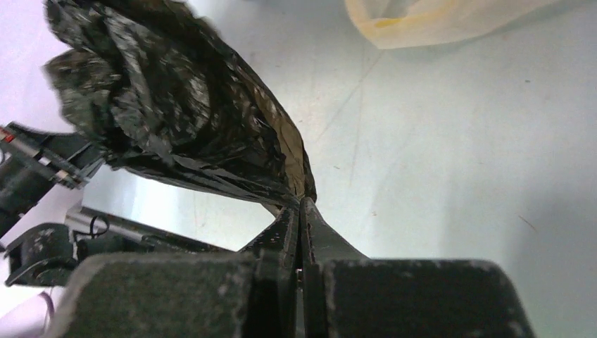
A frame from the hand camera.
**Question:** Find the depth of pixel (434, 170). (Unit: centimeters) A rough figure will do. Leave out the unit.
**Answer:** 26

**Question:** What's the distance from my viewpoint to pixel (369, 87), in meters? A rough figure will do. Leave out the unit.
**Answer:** 0.31

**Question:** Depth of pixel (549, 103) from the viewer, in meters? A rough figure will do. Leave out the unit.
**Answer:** 0.22

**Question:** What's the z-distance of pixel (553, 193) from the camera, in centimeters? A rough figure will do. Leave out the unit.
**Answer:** 21

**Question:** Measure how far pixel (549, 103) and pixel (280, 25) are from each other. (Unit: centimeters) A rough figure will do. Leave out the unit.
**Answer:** 31

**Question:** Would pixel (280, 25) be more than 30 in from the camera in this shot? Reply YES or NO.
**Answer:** NO

